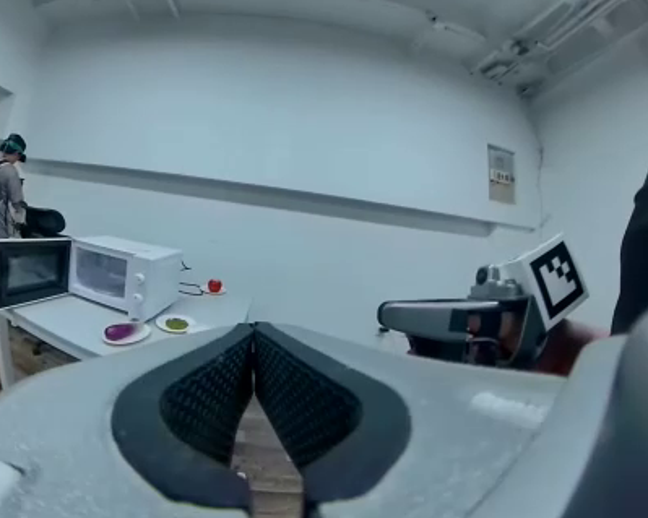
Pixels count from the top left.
How far is the spot at pixel 138,255 from me, looking through this camera in centimeters? Roughly is fine. Number only.
74

How far do you reckon the spot at pixel 270,88 is from the spot at pixel 138,255 in centimeters? Roughly is fine. Number only.
172

How far is the spot at pixel 309,122 located from the spot at pixel 197,168 in centimeters? Roughly is fine. Number only.
99

Tell me the distance between the camera and the spot at pixel 353,103. [centimeters] Roughly is fine. Number only.
186

How far from the camera would you say the spot at pixel 197,168 is in centimeters? Roughly is fine. Number only.
163

What's the z-distance of the spot at pixel 270,88 from the camera in centimeters? Roughly is fine. Number only.
167

what depth is the spot at pixel 348,122 at
[centimeters] Roughly is fine. Number only.
187

Estimate the camera's range to the spot at pixel 254,221. [centimeters] Roughly is fine. Number only.
192

